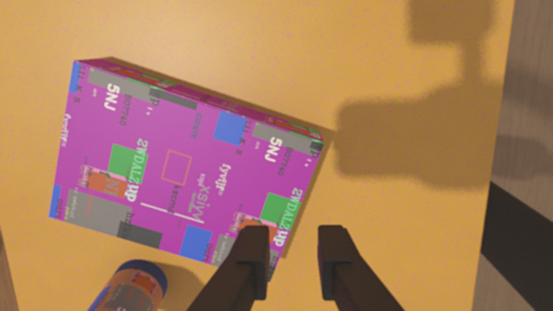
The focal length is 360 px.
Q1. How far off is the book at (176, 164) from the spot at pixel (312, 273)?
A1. 6.2 inches.

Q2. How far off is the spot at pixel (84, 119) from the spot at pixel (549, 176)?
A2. 47.0 inches.

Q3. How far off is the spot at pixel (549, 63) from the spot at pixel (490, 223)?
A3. 27.8 inches.

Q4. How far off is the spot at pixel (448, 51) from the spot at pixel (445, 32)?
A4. 0.5 inches.

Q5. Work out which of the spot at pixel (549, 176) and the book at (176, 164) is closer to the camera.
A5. The book at (176, 164).

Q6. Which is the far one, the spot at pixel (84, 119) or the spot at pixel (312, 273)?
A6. The spot at pixel (312, 273).

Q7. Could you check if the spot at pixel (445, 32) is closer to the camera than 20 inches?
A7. Yes.

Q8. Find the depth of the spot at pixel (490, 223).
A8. 18.5 inches.

